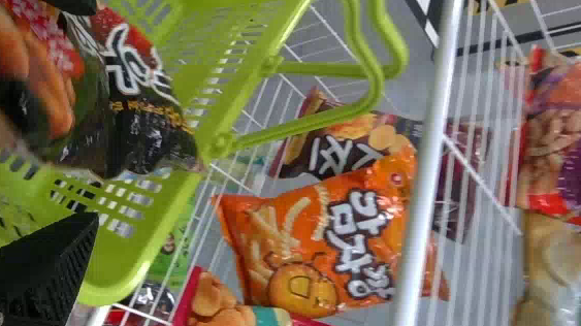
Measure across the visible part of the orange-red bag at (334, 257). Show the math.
Real span ≈ 13.8 cm
Edges: (316, 184), (347, 307)
Span in the image = sqrt((347 - 316)^2 + (307 - 184)^2) = 127 px
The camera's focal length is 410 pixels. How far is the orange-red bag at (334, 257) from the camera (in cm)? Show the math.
Distance from the camera = focal length * real span / span in the image = 410 * 13.8 / 127 = 44.6 cm
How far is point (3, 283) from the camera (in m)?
0.099
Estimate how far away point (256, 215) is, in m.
0.440
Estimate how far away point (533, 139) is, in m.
0.348
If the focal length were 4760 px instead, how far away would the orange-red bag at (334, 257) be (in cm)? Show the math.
Distance from the camera = focal length * real span / span in the image = 4760 * 13.8 / 127 = 517.2 cm
